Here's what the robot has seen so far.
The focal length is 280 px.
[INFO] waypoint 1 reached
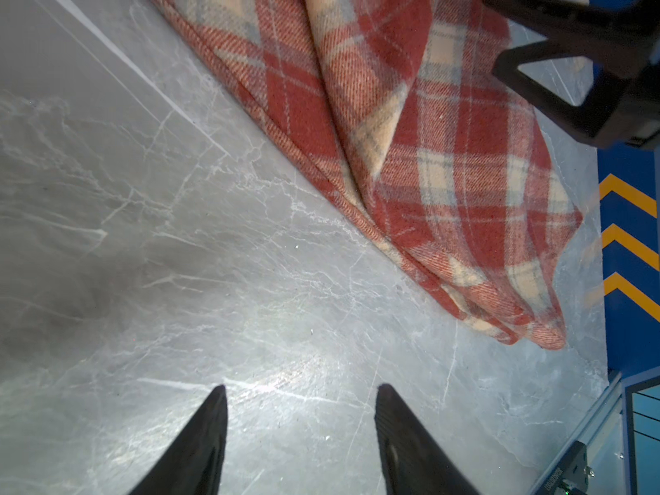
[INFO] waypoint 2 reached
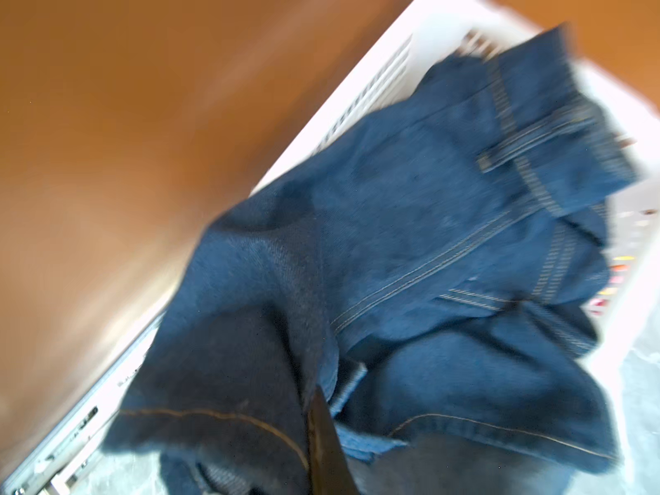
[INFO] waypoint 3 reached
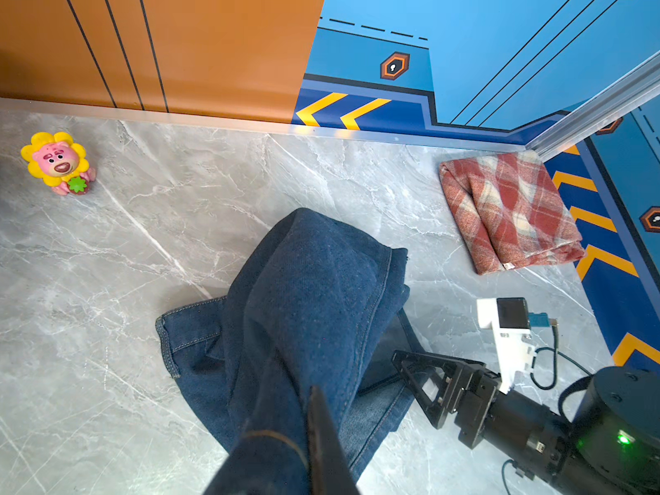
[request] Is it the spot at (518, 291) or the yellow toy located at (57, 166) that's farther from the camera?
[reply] the spot at (518, 291)
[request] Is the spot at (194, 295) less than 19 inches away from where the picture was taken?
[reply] yes
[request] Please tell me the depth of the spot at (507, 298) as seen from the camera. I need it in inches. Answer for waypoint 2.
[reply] 9.2 inches
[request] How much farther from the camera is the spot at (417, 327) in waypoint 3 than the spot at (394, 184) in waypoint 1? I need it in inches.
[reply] 8.9 inches
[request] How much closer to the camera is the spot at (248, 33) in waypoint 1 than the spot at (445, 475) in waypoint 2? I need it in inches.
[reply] 2.7 inches
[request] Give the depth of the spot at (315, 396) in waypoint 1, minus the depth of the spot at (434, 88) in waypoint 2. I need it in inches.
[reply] -2.0 inches
